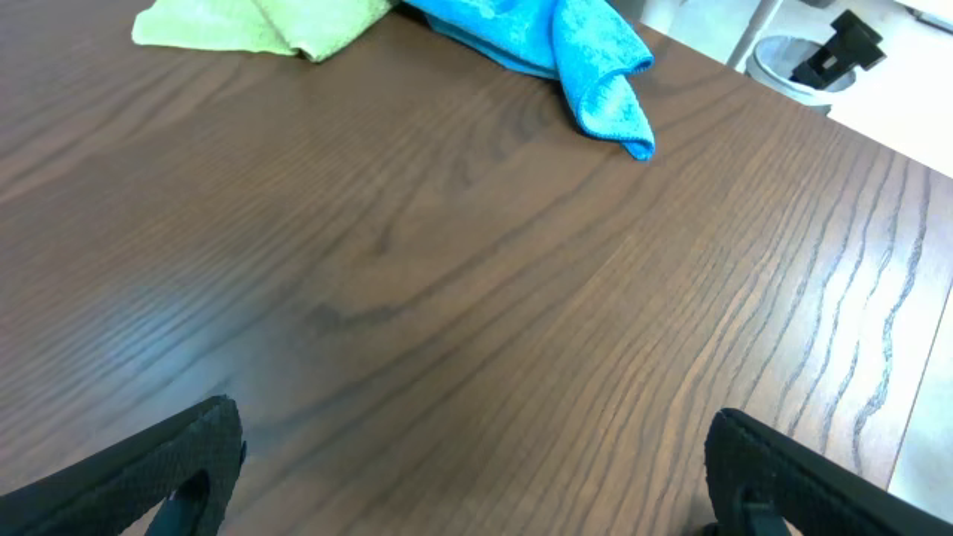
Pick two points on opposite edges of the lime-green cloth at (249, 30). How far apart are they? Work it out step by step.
Actual span ≈ 17.5 cm
Edges: (133, 30), (364, 30)
Apparent span = 364 − 133 = 231 px
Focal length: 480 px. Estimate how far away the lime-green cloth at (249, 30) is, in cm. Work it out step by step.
Depth = focal length × actual span ÷ apparent span = 480 × 17.5 ÷ 231 = 36.4 cm
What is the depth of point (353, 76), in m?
0.36
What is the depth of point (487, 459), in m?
0.22
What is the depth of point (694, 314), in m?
0.27
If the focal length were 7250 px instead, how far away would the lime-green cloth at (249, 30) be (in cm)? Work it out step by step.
Depth = focal length × actual span ÷ apparent span = 7250 × 17.5 ÷ 231 = 549.2 cm
